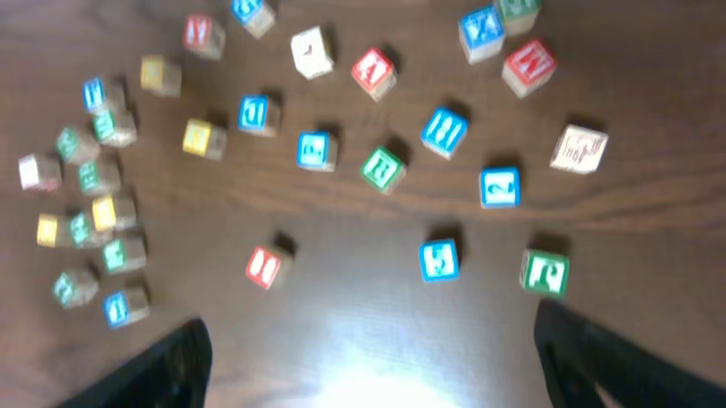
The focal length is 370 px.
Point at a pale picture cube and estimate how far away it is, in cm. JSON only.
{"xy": [581, 145], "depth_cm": 29.1}
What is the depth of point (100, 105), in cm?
42.8
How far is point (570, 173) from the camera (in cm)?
32.0
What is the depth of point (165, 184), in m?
0.440
